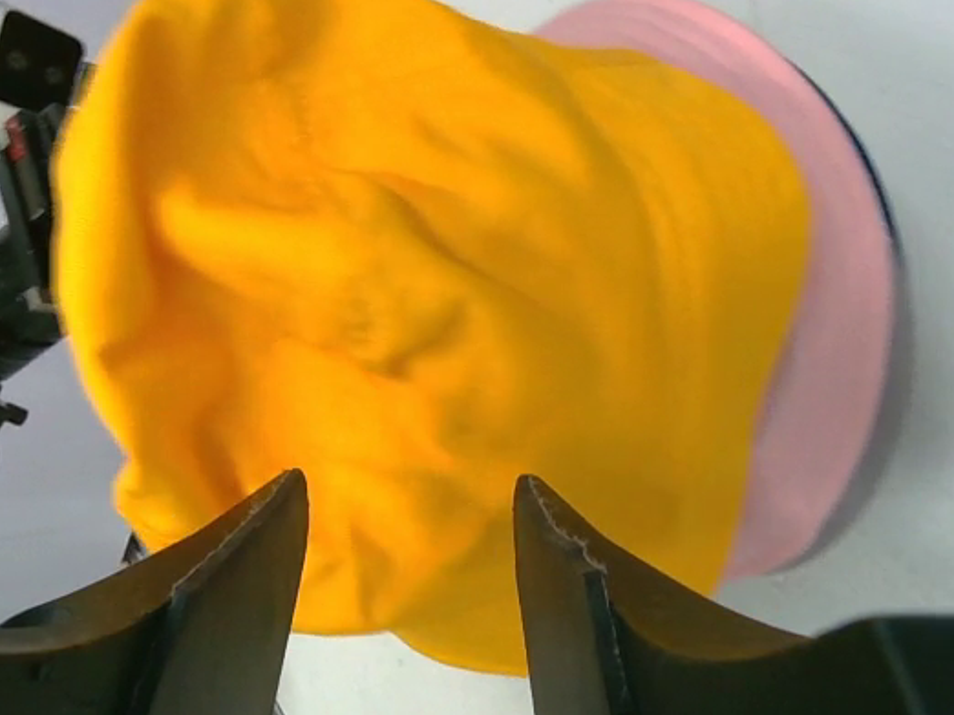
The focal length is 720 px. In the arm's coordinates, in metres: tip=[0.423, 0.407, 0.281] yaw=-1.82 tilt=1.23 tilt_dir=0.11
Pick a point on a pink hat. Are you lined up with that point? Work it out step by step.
Pink hat: pixel (817, 414)
Going straight down, the gripper lands at: (505, 499)
Gap right in the picture ≈ 0.042 m
Gap up in the picture ≈ 0.029 m
Picture right, in the arm's axes = (cos(yaw), sin(yaw)) = (cos(-1.82), sin(-1.82)) = (-0.247, -0.969)
Picture up, in the arm's axes = (-sin(yaw), cos(yaw)) = (0.969, -0.247)
Move = gap right × picture right + gap up × picture up = 0.042 × (-0.247, -0.969) + 0.029 × (0.969, -0.247) = (0.018, -0.048) m
Goal = tip + move = (0.423, 0.407) + (0.018, -0.048) = (0.441, 0.359) m
Distance to move = √(0.018² + (-0.048)²) = 0.051 m
Lined up (within 0.02 m)? 0.051 ≥ 0.02, so no
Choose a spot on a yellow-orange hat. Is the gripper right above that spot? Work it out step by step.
Yellow-orange hat: pixel (399, 249)
Going straight down, the gripper lands at: (505, 499)
Gap right in the picture ≈ 0.001 m
Gap up in the picture ≈ 0.051 m
Picture right, in the arm's axes = (cos(yaw), sin(yaw)) = (cos(-1.82), sin(-1.82)) = (-0.247, -0.969)
Picture up, in the arm's axes = (-sin(yaw), cos(yaw)) = (0.969, -0.247)
Move = gap right × picture right + gap up × picture up = 0.001 × (-0.247, -0.969) + 0.051 × (0.969, -0.247) = (0.049, -0.014) m
Goal = tip + move = (0.423, 0.407) + (0.049, -0.014) = (0.472, 0.393) m
Distance to move = √(0.049² + (-0.014)²) = 0.051 m
Lined up (within 0.02 m)? 0.051 ≥ 0.02, so no
